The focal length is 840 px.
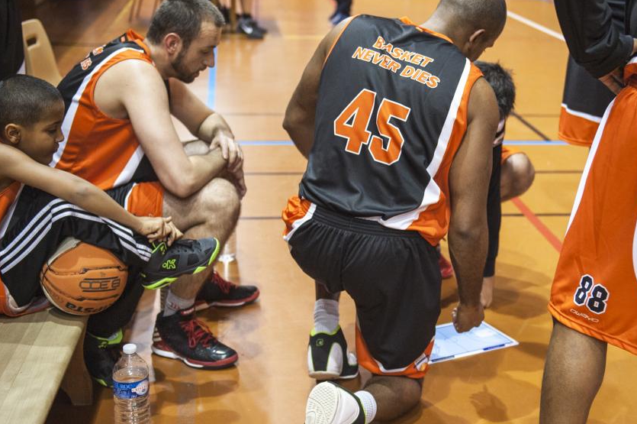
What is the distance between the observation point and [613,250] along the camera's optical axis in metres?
1.85

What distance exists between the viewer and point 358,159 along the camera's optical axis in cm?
249

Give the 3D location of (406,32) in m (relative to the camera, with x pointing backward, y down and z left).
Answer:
(-2.55, -0.55, -0.27)

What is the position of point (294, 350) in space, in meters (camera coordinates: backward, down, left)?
(-3.08, 0.50, 0.09)

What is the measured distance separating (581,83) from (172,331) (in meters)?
1.87

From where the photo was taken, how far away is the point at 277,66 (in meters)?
7.52

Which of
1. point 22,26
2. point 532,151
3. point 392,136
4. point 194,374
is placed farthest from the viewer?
point 532,151

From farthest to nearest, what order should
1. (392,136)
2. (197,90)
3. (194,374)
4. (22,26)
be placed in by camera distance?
(197,90) → (22,26) → (194,374) → (392,136)

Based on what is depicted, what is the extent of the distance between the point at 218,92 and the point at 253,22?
2632mm

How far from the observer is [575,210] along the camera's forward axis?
193 centimetres

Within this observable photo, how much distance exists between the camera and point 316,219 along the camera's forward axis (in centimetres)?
255

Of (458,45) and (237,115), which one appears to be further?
(237,115)

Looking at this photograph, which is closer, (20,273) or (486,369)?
(20,273)

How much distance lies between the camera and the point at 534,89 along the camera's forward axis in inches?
272

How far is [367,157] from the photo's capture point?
2.48m

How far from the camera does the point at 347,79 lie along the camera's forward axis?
252 cm

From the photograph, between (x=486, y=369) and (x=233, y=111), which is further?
(x=233, y=111)

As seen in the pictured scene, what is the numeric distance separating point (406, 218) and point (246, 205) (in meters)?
1.99

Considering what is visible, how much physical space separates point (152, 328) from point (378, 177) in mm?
1221

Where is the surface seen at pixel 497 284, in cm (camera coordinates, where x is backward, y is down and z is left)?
(-363, 32, -78)

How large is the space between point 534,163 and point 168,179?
113 inches

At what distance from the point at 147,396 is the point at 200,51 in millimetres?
1195

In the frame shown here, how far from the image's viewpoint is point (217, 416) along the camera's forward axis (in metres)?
2.69
